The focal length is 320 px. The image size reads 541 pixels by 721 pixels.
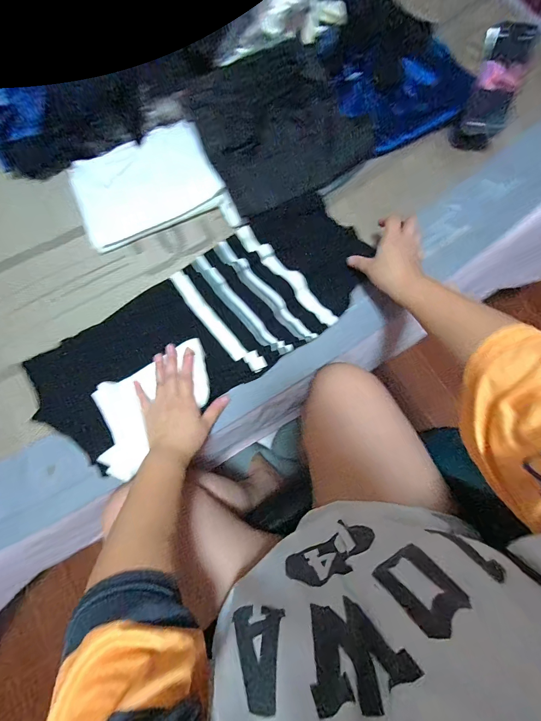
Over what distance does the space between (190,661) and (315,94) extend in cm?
86.5

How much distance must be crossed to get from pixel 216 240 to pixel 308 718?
0.60 meters

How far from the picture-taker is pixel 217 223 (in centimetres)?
59.5

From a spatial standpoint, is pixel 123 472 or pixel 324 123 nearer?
pixel 123 472

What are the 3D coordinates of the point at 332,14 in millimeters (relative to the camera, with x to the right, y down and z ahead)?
(116, -648, 608)

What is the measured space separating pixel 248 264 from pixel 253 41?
1.284ft

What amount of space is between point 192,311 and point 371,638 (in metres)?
0.47

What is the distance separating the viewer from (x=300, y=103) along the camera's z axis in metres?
0.63

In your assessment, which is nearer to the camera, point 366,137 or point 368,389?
point 368,389

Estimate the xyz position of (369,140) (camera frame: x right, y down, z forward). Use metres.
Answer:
(0.193, -0.428, 0.632)

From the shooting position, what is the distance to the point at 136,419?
0.49m

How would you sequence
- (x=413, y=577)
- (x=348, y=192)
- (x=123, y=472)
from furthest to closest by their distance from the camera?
(x=348, y=192)
(x=123, y=472)
(x=413, y=577)

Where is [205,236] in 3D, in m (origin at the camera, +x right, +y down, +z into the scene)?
(-0.119, -0.227, 0.595)

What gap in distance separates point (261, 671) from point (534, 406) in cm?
32.4

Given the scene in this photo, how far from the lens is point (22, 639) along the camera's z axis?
30.21 inches

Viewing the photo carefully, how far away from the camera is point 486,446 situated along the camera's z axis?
35.0cm

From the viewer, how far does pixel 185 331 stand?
546mm

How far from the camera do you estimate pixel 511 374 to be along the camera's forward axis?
32.6 centimetres

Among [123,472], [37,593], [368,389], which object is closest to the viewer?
[123,472]

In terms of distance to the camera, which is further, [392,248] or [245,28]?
[245,28]

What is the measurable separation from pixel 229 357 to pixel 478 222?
0.60m

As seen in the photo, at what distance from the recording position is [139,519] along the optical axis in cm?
35.9

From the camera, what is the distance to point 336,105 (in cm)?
63.4
